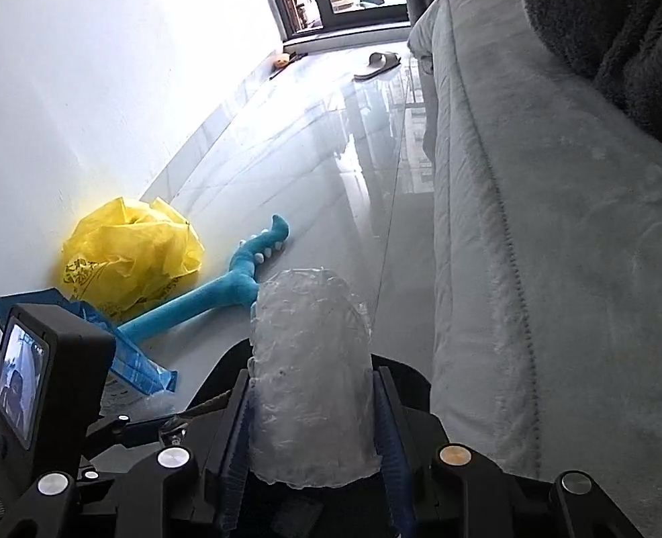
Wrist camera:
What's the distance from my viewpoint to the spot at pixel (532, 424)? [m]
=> 0.133 m.
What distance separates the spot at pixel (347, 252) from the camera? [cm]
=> 86.5 cm.
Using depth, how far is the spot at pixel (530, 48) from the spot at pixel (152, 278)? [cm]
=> 82.0 cm.
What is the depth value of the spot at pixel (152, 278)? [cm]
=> 84.8 cm.
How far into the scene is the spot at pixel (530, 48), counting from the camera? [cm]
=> 37.0 cm.
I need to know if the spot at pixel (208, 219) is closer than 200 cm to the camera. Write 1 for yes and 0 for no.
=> 1
